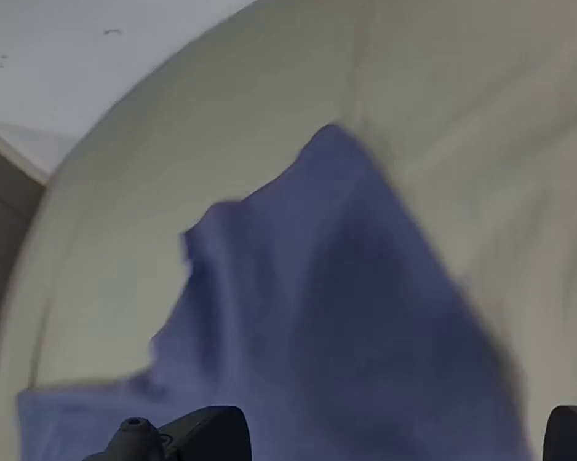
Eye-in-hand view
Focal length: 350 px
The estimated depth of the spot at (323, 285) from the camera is twenty-one centimetres.
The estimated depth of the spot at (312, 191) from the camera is twenty-five centimetres.
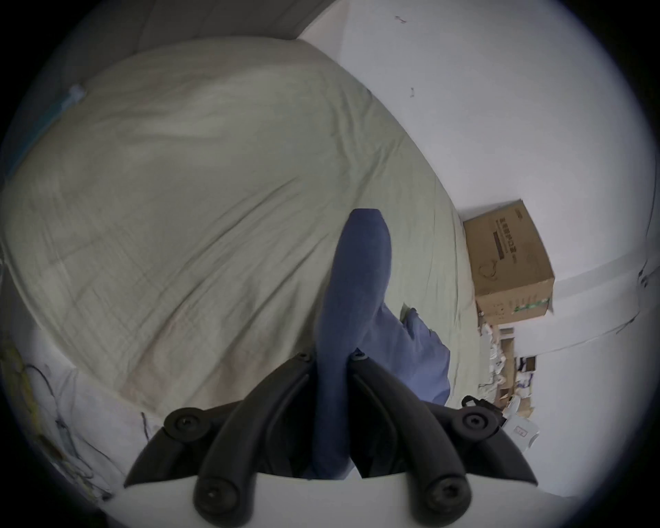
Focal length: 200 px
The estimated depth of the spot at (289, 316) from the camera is nineteen centimetres.
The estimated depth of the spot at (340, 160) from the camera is thirty-two centimetres.
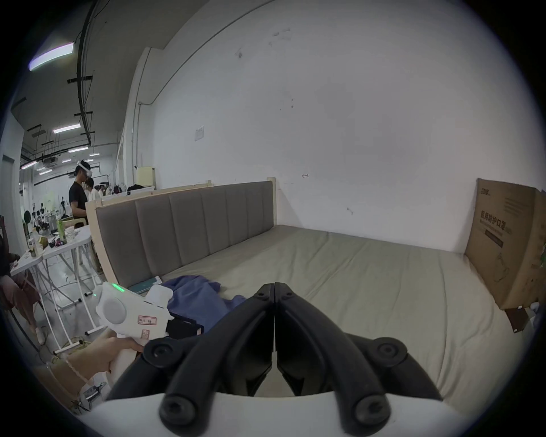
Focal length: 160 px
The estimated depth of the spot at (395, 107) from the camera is sixty-five centimetres.
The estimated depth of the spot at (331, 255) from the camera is seventy-seven centimetres.
